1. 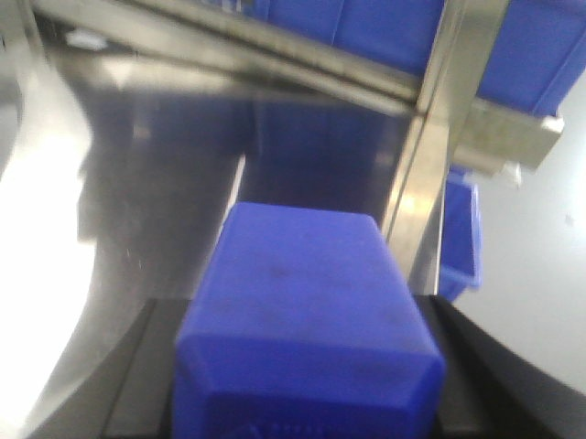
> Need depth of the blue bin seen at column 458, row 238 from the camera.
Around 1.097 m
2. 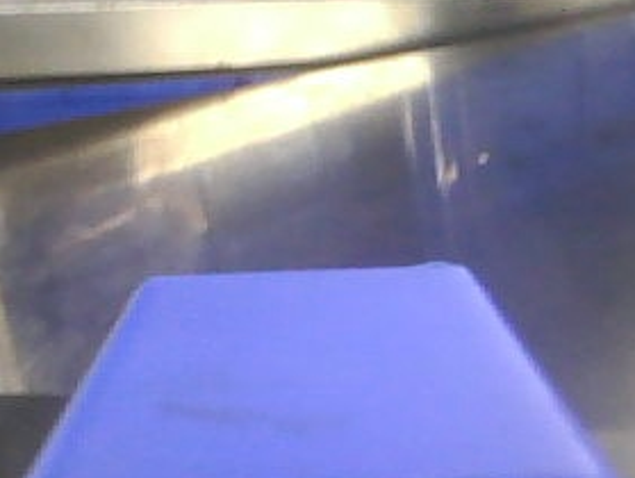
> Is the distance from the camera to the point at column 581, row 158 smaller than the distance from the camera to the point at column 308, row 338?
No
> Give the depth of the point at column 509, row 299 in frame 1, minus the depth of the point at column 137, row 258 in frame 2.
0.786 m
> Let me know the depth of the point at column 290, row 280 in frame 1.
Around 0.087 m
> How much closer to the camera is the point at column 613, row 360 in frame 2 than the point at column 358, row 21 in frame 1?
0.137 m
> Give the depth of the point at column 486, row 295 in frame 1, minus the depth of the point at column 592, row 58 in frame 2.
0.649 m
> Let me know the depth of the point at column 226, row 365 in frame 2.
Around 0.103 m
